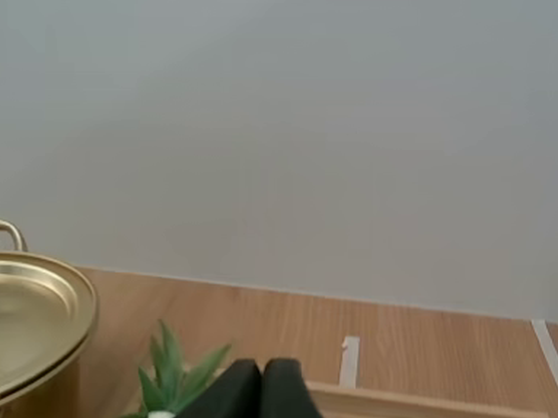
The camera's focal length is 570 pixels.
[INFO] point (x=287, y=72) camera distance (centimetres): 44.2
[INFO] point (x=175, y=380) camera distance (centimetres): 31.5
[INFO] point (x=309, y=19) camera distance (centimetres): 42.4
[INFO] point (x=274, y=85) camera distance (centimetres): 44.8
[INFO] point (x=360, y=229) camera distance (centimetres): 48.1
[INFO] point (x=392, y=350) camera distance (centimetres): 44.0
